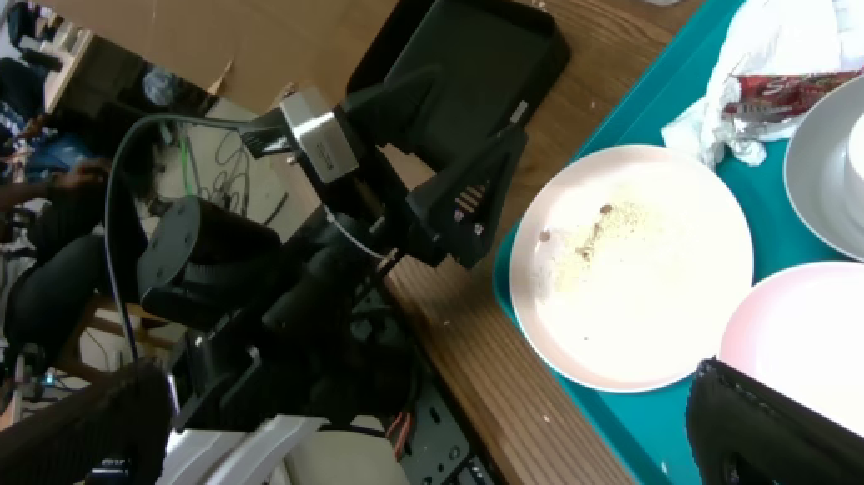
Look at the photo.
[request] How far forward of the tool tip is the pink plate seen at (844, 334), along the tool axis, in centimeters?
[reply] 17.8 cm.
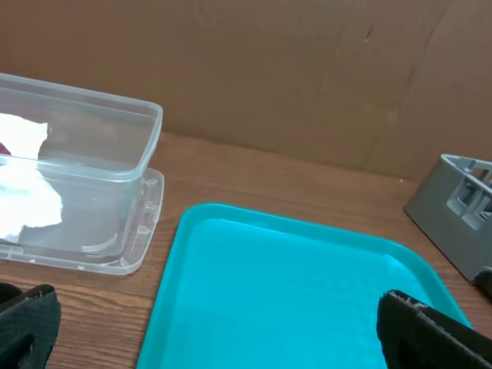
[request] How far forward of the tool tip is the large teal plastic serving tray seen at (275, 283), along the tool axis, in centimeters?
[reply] 18.9 cm.
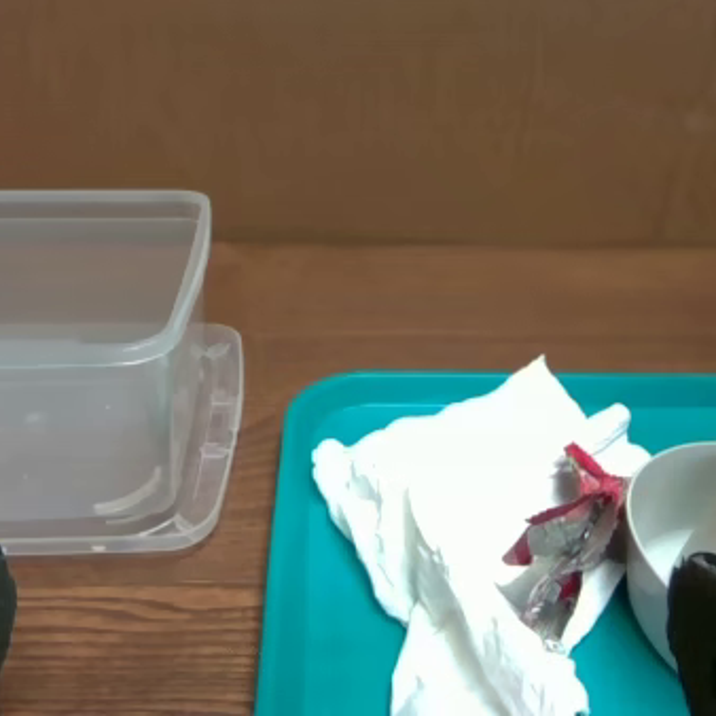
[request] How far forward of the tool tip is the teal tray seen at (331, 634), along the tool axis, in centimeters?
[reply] 12.0 cm.
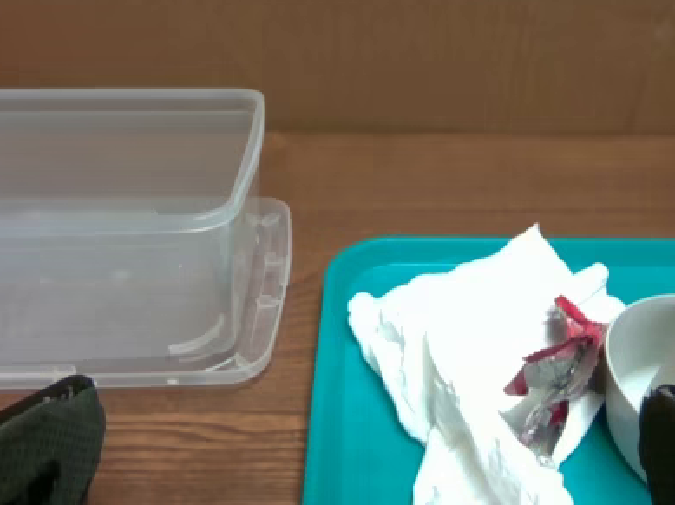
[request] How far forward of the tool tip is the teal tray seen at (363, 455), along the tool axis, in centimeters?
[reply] 11.8 cm.
